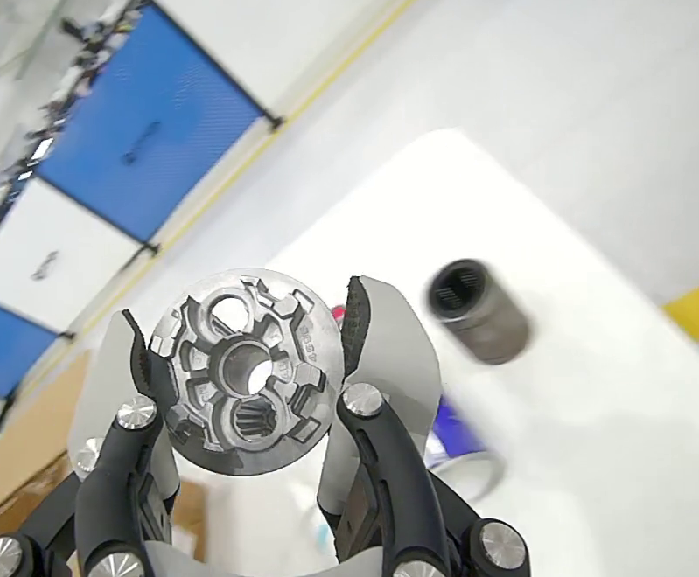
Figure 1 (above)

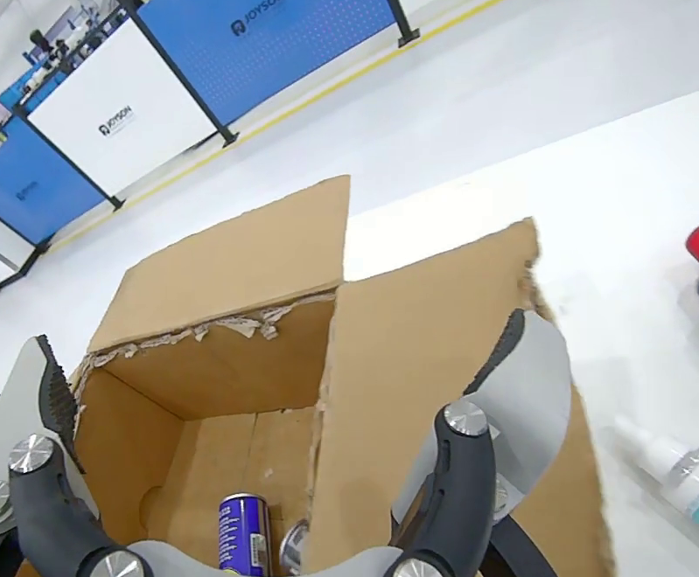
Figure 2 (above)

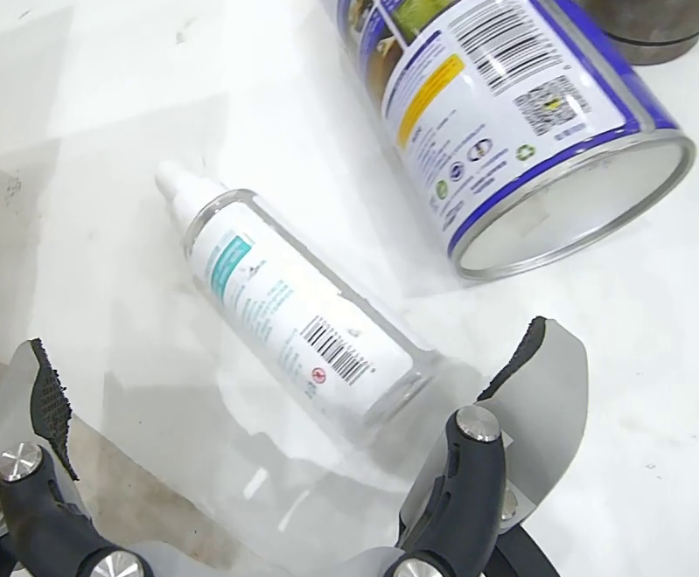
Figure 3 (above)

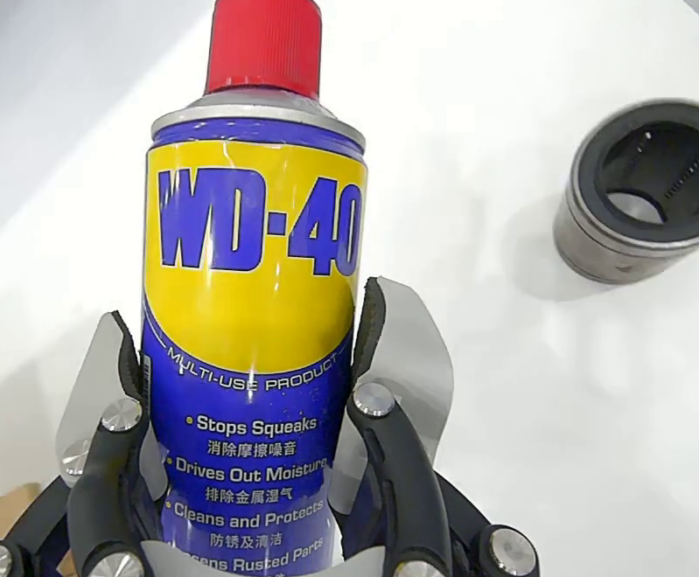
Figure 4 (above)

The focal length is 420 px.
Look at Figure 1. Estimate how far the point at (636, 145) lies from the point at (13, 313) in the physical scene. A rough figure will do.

14 feet

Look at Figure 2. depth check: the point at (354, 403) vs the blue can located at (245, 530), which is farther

The blue can located at (245, 530)

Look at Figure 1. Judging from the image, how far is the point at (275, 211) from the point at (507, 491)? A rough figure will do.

7 feet

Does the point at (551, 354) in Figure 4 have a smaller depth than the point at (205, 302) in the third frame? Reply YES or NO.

NO

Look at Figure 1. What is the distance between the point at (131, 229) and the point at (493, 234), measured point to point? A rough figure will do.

11 feet

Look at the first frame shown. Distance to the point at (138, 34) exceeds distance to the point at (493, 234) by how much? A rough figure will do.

6 feet

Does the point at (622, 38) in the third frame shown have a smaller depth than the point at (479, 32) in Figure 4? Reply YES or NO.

YES

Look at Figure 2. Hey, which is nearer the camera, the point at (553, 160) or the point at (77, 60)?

The point at (553, 160)

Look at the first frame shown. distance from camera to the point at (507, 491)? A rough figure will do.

1 foot

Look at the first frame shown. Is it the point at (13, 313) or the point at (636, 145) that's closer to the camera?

The point at (636, 145)

